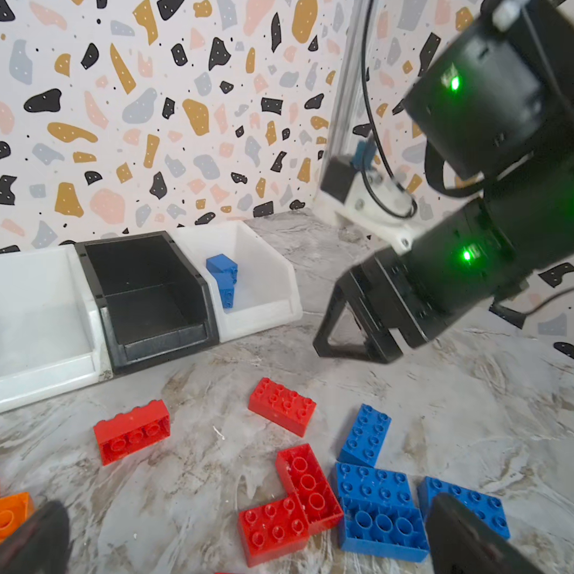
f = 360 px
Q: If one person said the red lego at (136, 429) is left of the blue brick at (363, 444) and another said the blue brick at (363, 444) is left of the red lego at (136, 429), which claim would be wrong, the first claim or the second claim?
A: the second claim
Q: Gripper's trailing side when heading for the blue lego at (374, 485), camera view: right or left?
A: left
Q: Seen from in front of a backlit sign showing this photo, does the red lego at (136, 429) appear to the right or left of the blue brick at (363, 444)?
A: left
